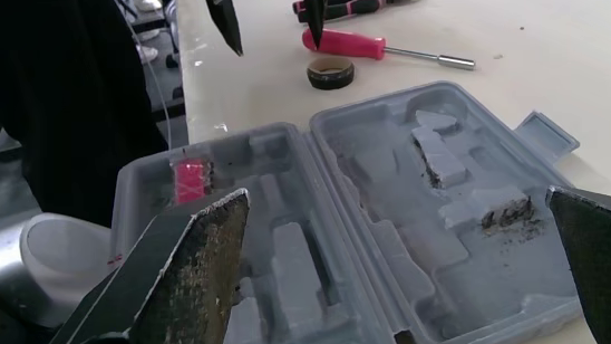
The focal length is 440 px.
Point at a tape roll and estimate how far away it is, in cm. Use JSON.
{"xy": [330, 72], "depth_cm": 39.5}
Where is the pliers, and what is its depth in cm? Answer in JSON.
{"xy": [365, 1], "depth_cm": 50.9}
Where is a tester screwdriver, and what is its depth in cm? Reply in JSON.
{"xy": [346, 44], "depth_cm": 43.1}
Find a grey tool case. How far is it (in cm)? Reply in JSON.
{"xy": [399, 217], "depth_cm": 26.1}
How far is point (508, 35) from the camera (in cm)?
46.0
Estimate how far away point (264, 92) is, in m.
0.41
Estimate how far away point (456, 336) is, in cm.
20.3
